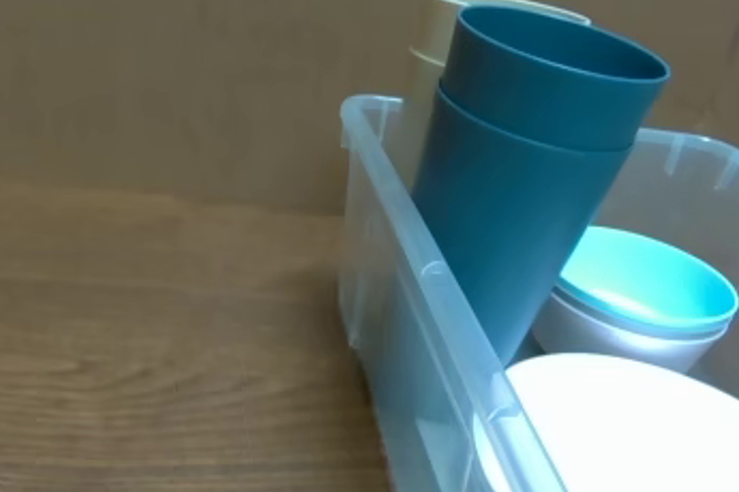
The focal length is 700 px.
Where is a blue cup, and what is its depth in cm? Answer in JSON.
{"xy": [560, 82], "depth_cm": 25.6}
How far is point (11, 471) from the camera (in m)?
0.316
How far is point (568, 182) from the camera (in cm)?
28.2
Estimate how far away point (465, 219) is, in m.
0.302
